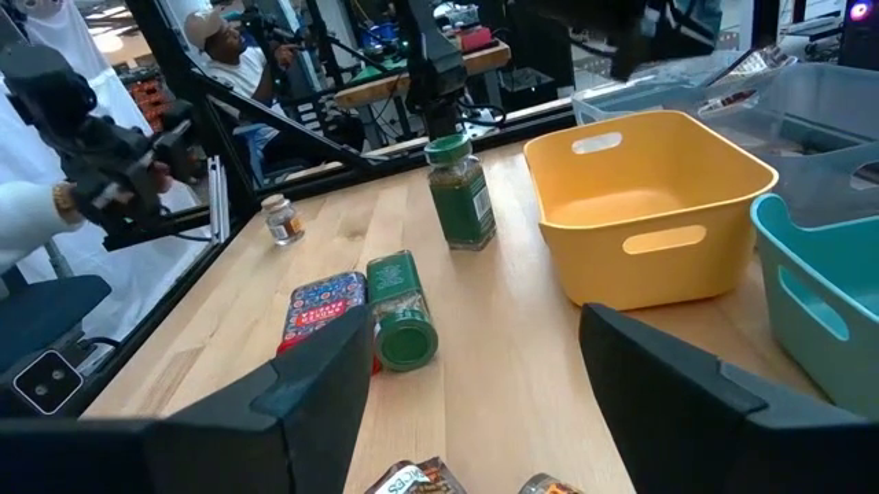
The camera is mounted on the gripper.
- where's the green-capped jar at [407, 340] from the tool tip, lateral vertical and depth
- 1.2 inches to the left, 4.7 inches down, 7.0 inches forward
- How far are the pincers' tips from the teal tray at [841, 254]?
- 11.0 inches
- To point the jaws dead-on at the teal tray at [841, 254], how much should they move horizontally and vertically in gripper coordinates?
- 9.1 inches to the right, 1.6 inches down
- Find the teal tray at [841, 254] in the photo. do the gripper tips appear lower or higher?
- lower
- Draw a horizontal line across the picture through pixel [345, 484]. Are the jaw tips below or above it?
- above
